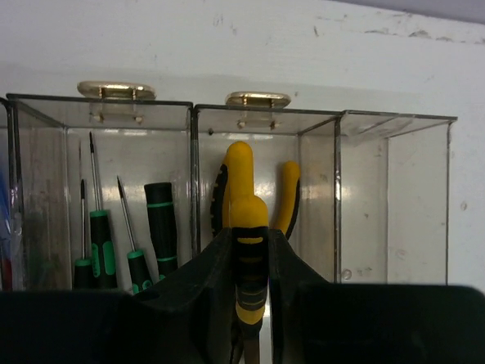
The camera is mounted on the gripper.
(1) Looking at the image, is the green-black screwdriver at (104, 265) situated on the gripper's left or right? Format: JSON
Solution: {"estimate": "left"}
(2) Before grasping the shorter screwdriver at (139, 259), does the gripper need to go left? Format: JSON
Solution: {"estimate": true}
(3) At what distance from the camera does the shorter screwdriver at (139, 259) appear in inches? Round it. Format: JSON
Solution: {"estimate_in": 8}
